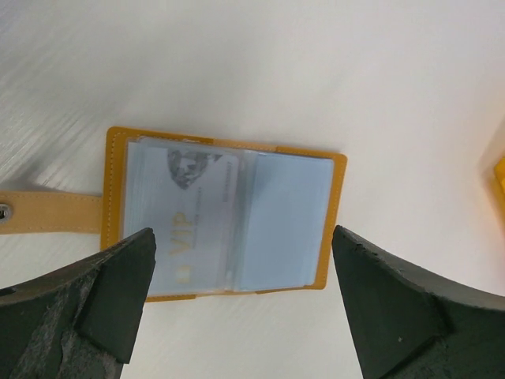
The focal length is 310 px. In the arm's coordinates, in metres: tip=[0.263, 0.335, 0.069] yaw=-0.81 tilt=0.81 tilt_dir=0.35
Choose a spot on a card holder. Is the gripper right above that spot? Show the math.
Card holder: at (241, 213)
Spot straight below the gripper: (216, 214)
Error right in the picture ≈ 0.016 m
Error up in the picture ≈ -0.002 m
Picture right, in the arm's axes = (cos(yaw), sin(yaw)) = (cos(-0.81), sin(-0.81)) = (0.689, -0.724)
Picture up, in the arm's axes = (-sin(yaw), cos(yaw)) = (0.724, 0.689)
Move = error right × picture right + error up × picture up = 0.016 × (0.689, -0.724) + (-0.002) × (0.724, 0.689) = (0.010, -0.013) m
Goal = tip + move = (0.263, 0.335) + (0.010, -0.013) = (0.273, 0.322) m
Distance to move = √(0.010² + (-0.013)²) = 0.016 m
Lined up (within 0.02 m)? 0.016 < 0.02, so yes
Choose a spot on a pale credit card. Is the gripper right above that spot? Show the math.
Pale credit card: at (185, 189)
Spot straight below the gripper: (216, 214)
Error right in the picture ≈ -0.019 m
Error up in the picture ≈ 0.017 m
Picture right, in the arm's axes = (cos(yaw), sin(yaw)) = (cos(-0.81), sin(-0.81)) = (0.689, -0.724)
Picture up, in the arm's axes = (-sin(yaw), cos(yaw)) = (0.724, 0.689)
Move = error right × picture right + error up × picture up = -0.019 × (0.689, -0.724) + 0.017 × (0.724, 0.689) = (-0.001, 0.025) m
Goal = tip + move = (0.263, 0.335) + (-0.001, 0.025) = (0.262, 0.360) m
Distance to move = √((-0.001)² + 0.025²) = 0.025 m
Lined up (within 0.02 m)? 0.025 ≥ 0.02, so no
